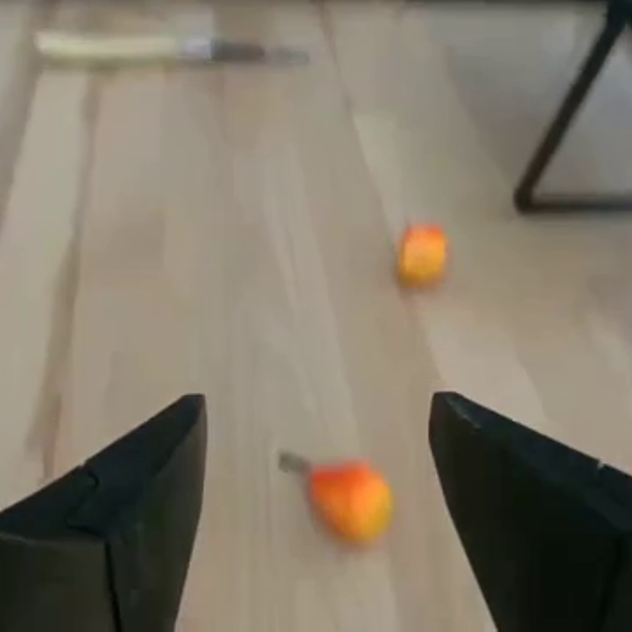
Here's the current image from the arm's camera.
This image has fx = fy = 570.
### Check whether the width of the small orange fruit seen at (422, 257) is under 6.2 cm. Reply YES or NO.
YES

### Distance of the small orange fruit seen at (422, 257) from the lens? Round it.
0.31 m

